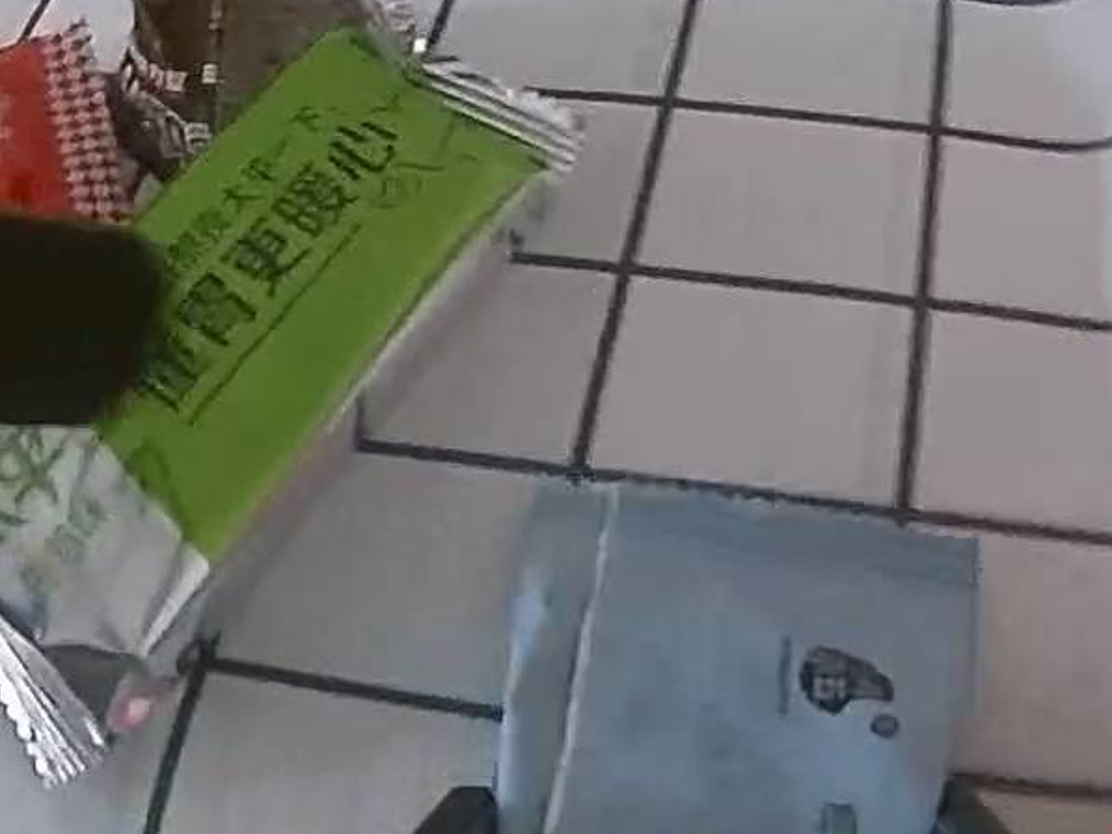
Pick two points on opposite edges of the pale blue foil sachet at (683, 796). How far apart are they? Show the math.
Physical size ≈ 4.0 cm
Edge pixels: (495, 781), (936, 818)
Size in pixels = √((936 − 495)² + (818 − 781)²) = 443 px
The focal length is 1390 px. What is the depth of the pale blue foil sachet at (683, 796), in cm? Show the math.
Distance = focal length × physical size ÷ size in pixels = 1390 × 4.0 ÷ 443 = 12.6 cm
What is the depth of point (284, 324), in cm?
19.0
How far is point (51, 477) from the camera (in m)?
0.171
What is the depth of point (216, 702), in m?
0.183
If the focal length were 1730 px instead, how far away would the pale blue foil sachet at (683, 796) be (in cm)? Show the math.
Distance = focal length × physical size ÷ size in pixels = 1730 × 4.0 ÷ 443 = 15.6 cm
